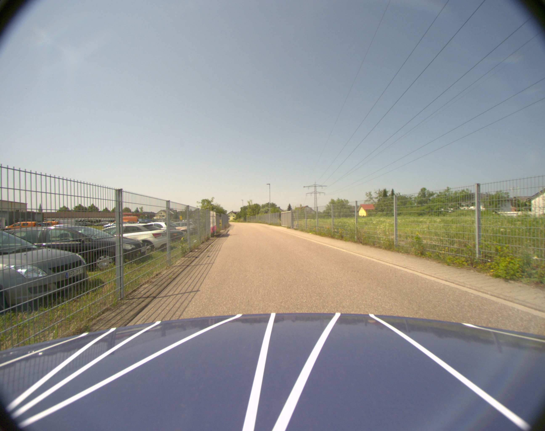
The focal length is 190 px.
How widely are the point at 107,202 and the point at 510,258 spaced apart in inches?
321

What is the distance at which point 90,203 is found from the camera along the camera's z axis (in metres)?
2.95

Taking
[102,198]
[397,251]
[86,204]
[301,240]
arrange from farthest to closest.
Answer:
[301,240] > [397,251] > [102,198] > [86,204]

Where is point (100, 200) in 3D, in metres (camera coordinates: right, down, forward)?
(-2.86, -0.29, 3.15)

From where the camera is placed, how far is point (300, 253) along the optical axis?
8113 mm

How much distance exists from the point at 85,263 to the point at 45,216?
87 cm

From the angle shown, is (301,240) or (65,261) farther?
(301,240)

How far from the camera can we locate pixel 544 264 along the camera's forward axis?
398 cm

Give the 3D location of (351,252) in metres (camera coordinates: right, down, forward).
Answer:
(3.20, 1.42, 7.84)

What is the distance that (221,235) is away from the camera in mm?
17648

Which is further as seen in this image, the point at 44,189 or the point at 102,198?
the point at 102,198

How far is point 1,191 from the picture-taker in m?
1.89

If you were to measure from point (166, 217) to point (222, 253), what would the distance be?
3.62 meters

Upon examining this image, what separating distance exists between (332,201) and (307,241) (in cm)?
5801

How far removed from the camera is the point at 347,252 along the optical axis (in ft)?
26.3

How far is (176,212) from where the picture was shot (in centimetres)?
686

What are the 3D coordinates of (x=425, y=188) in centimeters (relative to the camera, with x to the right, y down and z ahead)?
(4120, -799, 5183)

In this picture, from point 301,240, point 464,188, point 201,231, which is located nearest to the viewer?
point 201,231

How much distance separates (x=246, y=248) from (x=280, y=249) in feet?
6.11

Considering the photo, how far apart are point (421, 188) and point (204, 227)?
60279mm

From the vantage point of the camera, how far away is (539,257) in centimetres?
453

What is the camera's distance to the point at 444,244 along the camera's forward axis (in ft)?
20.5

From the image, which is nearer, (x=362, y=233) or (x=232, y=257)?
(x=232, y=257)
